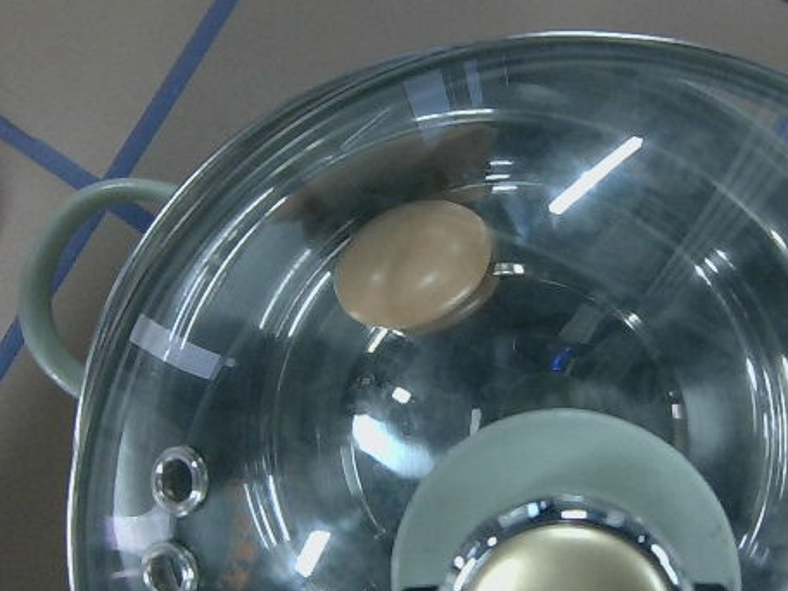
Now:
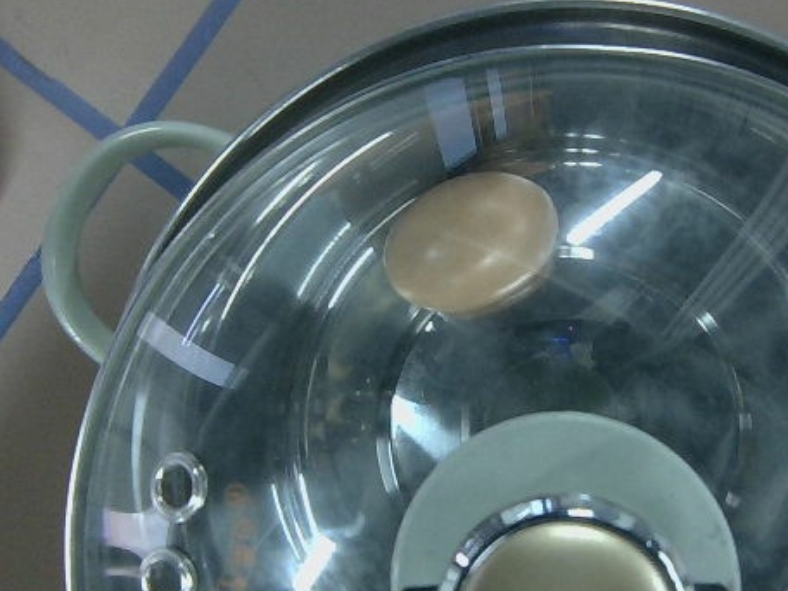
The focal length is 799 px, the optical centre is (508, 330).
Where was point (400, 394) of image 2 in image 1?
[359, 410]
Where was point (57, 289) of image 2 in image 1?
[36, 333]
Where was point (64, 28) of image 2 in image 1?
[44, 92]
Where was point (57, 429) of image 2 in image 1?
[55, 462]
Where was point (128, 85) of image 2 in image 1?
[105, 141]
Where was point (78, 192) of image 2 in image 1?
[50, 246]
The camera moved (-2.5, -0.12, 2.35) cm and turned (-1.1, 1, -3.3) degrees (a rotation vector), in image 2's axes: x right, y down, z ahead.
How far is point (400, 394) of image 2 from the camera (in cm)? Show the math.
Match in image 1: (359, 410)
Lens distortion: small
Corrected for the turn = (359, 410) rotated by (1.1, -1, 3.3) degrees = (341, 386)
Disparity in x = 341 − 400 = -59 px
Pixels from centre = 341 − 508 = -167 px
Depth = (focal length × move right − pixels from centre × move ahead) / disparity = (799 × (-2.5) − (-167) × 2.35) / (-59) = (-1997.5 − (-392.45)) / (-59) = -1605.05 / (-59) = 27.2 cm
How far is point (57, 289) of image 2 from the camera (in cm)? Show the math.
Match in image 1: (36, 333)
Lens distortion: small
Corrected for the turn = (36, 333) rotated by (1.1, -1, 3.3) degrees = (18, 290)
Disparity in x = 18 − 57 = -39 px
Pixels from centre = 18 − 508 = -490 px
Depth = (focal length × move right − pixels from centre × move ahead) / disparity = (799 × (-2.5) − (-490) × 2.35) / (-39) = (-1997.5 − (-1151.5)) / (-39) = -846 / (-39) = 21.7 cm
